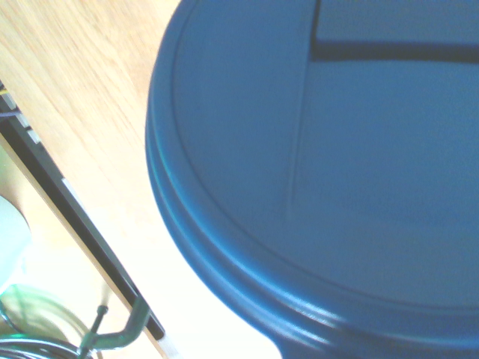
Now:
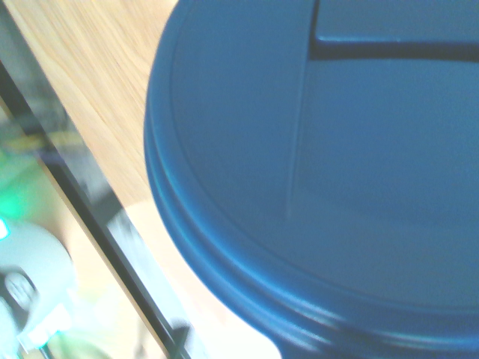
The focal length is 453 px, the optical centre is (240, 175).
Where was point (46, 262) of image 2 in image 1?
out of view
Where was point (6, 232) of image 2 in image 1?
out of view
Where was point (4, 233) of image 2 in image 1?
out of view
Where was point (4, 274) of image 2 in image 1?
out of view
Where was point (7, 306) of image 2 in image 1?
out of view
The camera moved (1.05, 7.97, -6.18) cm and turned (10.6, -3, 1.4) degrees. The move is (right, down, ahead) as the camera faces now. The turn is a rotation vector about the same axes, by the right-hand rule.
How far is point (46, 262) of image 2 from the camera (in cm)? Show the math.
Match in image 1: out of view, so can't triangulate
Depth by eye ≈ 65.9 cm
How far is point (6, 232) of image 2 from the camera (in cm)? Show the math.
Match in image 1: out of view, so can't triangulate
Depth by eye ≈ 65.3 cm
